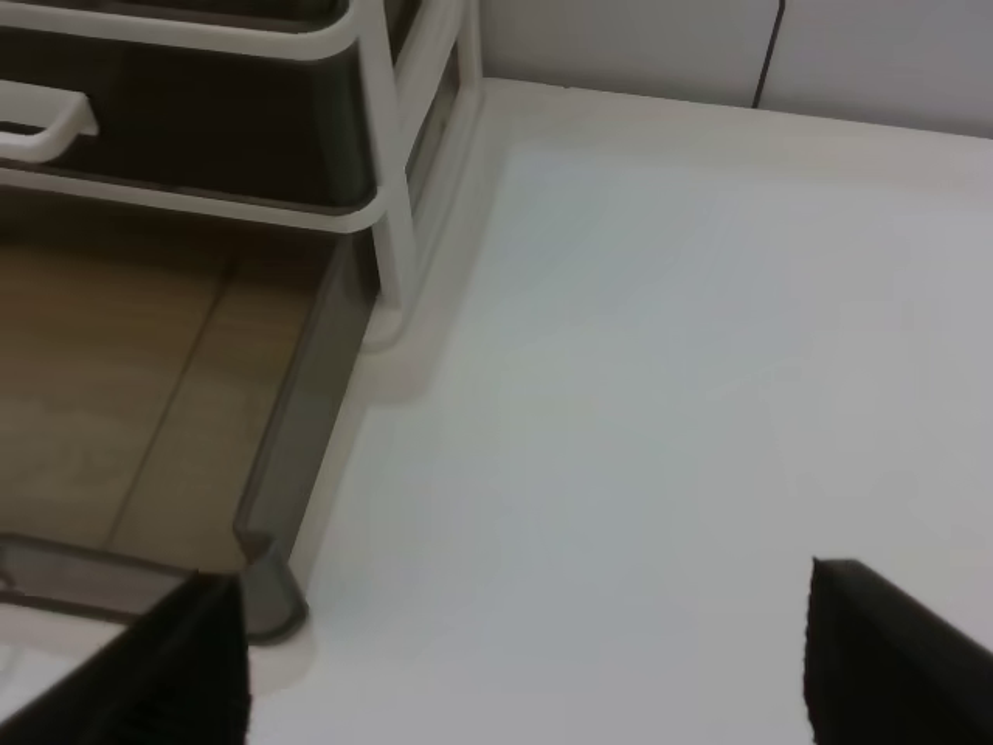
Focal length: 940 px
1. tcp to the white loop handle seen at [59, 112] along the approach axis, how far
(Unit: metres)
The white loop handle seen at [59, 112] lies ahead of the gripper tips, along the gripper axis, by 0.281 m.
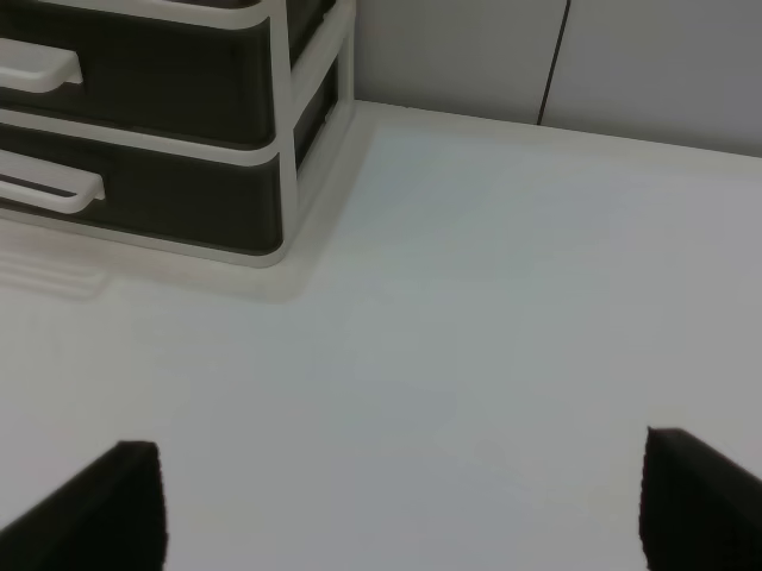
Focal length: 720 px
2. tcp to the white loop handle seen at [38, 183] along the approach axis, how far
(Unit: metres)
The white loop handle seen at [38, 183] lies ahead of the gripper tips, along the gripper axis, by 0.365 m.
